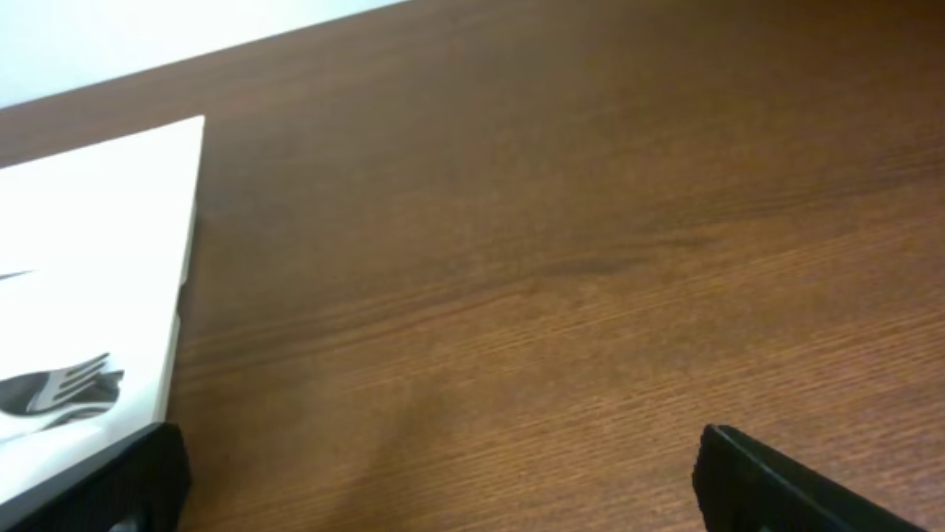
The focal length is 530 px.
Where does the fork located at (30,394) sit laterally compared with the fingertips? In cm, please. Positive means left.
22
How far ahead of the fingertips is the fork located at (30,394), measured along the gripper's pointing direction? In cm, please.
15
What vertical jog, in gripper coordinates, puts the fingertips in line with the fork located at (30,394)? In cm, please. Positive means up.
-11
